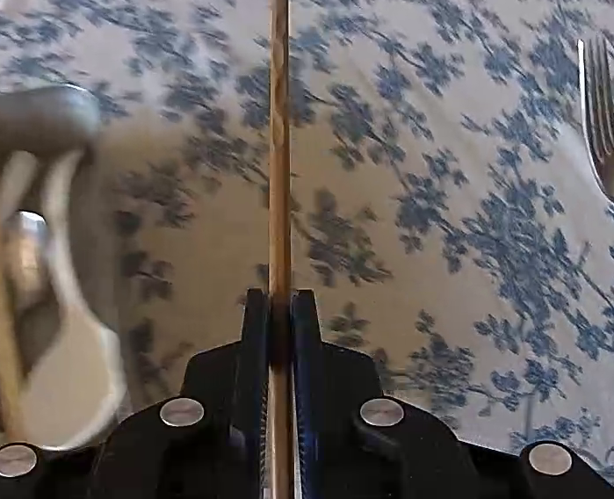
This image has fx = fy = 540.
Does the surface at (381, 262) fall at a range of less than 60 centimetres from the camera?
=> yes
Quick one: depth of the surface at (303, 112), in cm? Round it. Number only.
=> 32
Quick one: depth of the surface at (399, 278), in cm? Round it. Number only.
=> 27
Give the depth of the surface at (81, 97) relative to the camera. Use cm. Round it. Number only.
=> 25
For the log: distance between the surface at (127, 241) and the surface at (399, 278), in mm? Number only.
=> 139
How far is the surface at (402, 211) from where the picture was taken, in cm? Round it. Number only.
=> 29
